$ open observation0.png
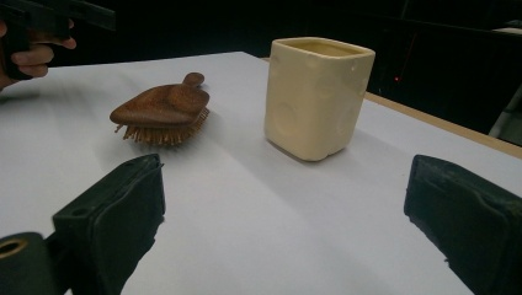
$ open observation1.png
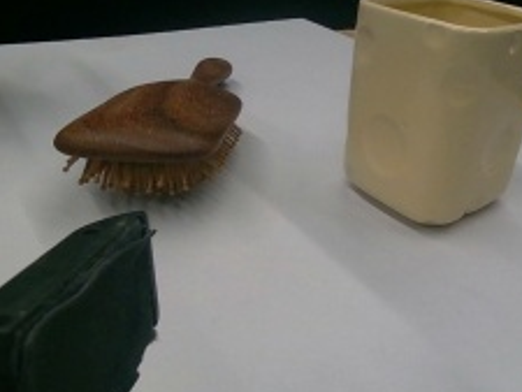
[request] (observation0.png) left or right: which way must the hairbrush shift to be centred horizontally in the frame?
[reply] right
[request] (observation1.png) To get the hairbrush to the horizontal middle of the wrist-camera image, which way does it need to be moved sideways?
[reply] right
